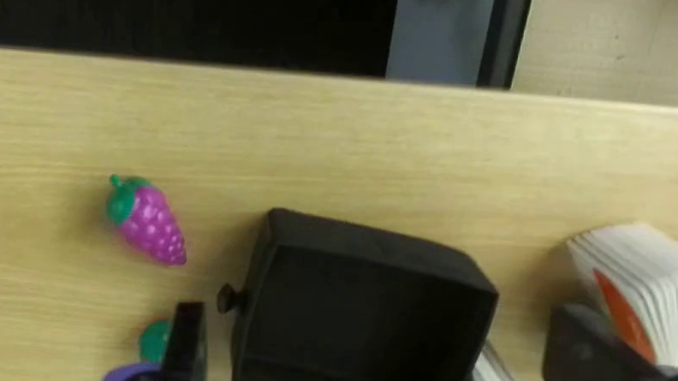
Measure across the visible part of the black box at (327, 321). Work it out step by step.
Physical size ≈ 18.2 cm
Edge pixels: (236, 302), (478, 353)
Size in pixels = sqrt((478 - 236)^2 + (353 - 302)^2) = 247 px
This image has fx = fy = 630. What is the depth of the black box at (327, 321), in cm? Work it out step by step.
Depth = focal length * physical size / size in pixels = 630 * 18.2 / 247 = 46.4 cm
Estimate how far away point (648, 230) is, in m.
0.47
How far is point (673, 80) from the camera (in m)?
0.66
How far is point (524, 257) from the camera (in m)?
0.49
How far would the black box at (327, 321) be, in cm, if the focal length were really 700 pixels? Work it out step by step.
Depth = focal length * physical size / size in pixels = 700 * 18.2 / 247 = 51.6 cm
